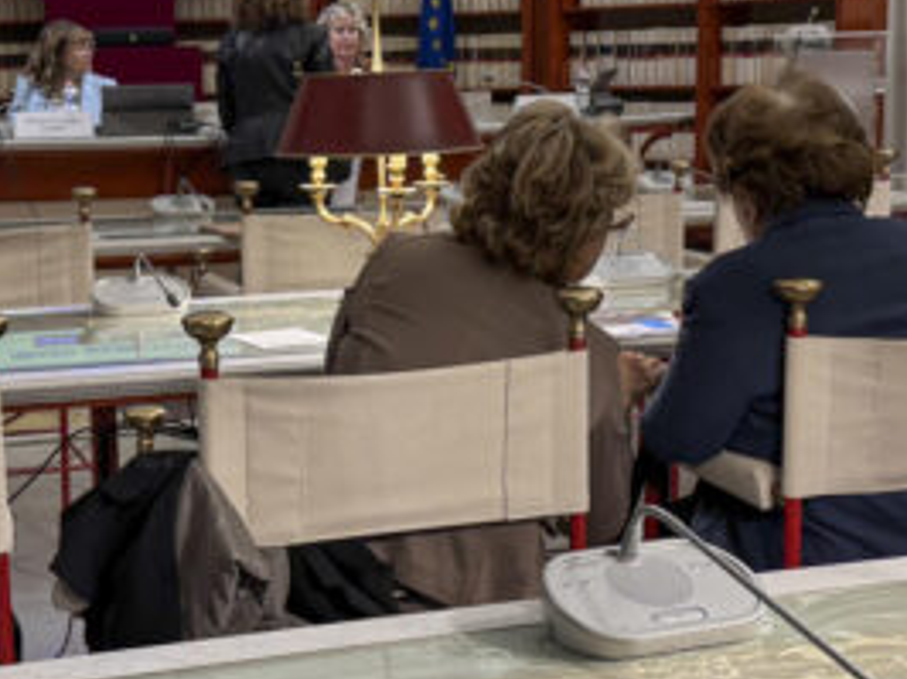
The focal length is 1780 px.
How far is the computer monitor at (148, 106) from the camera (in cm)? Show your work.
Opposite edges: (101, 108), (195, 108)
Real size ≈ 37.0 cm
Size in pixels = 195 - 101 = 94 px
Depth = focal length * real size / size in pixels = 1780 * 37.0 / 94 = 700.6 cm
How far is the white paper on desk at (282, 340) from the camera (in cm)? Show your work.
Opposite edges: (227, 339), (326, 339)
Real size ≈ 17.9 cm
Size in pixels = 326 - 227 = 99 px
Depth = focal length * real size / size in pixels = 1780 * 17.9 / 99 = 321.8 cm
